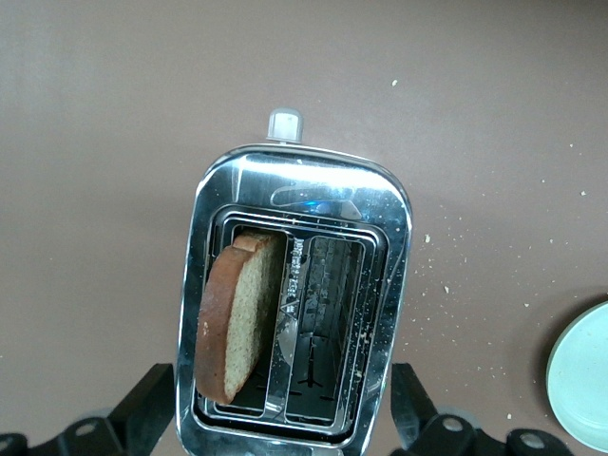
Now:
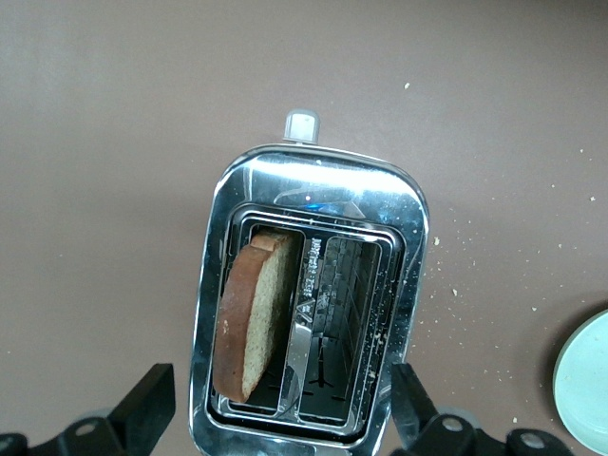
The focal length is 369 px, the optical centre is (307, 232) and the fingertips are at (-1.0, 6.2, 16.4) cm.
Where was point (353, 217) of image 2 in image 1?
[336, 216]
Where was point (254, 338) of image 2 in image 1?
[236, 339]
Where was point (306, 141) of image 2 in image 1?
[290, 140]
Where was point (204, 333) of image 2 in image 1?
[189, 335]
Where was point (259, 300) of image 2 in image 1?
[240, 301]
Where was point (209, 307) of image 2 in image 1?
[193, 308]
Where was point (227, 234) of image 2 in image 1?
[209, 235]
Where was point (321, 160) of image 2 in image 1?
[302, 159]
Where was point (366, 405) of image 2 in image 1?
[353, 404]
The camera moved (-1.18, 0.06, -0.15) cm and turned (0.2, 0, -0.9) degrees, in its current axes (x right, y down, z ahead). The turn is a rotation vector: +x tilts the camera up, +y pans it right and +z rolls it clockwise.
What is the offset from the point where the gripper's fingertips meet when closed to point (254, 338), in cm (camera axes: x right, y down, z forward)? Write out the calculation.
Same point in image 1: (236, 339)
Lens distortion: small
With the camera's turn undone = (236, 339) rotated by (-0.2, 0, 0.9) degrees = (234, 339)
Disparity in x = 234 - 254 = -20 px
Pixels from centre = 234 - 307 = -73 px
Depth = (focal length · move right - pixels from centre · move ahead) / disparity = (369 · (-1.18) - (-73) · (-0.15)) / (-20) = (-435.42 - 10.95) / (-20) = -446.37 / (-20) = 22.3 cm
Right of the camera = (x - centre x) · depth / focal length = (254 - 307) · 22.3 / 369 = -3.2 cm
Down from the camera = (y - centre y) · depth / focal length = (338 - 232) · 22.3 / 369 = 6.4 cm
Offset = (right, down, depth) - fingertips = (-3.2, 6.4, 22.3) - (-1.0, 6.2, 16.4) = (-2.2, 0.2, 5.9) cm
Between the fingers? no
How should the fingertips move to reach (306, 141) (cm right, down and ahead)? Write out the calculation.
Same point in image 1: (290, 140)
Lens distortion: small
With the camera's turn undone = (290, 140) rotated by (-0.2, 0, 0.9) degrees = (291, 141)
Disparity in x = 291 - 306 = -15 px
Pixels from centre = 291 - 307 = -16 px
Depth = (focal length · move right - pixels from centre · move ahead) / disparity = (369 · (-1.18) - (-16) · (-0.15)) / (-15) = (-435.42 - 2.4) / (-15) = -437.82 / (-15) = 29.2 cm
Right of the camera = (x - centre x) · depth / focal length = (306 - 307) · 29.2 / 369 = -0.1 cm
Down from the camera = (y - centre y) · depth / focal length = (141 - 232) · 29.2 / 369 = -7.2 cm
Offset = (right, down, depth) - fingertips = (-0.1, -7.2, 29.2) - (-1.0, 6.2, 16.4) = (0.9, -13.4, 12.8) cm
Between the fingers? no
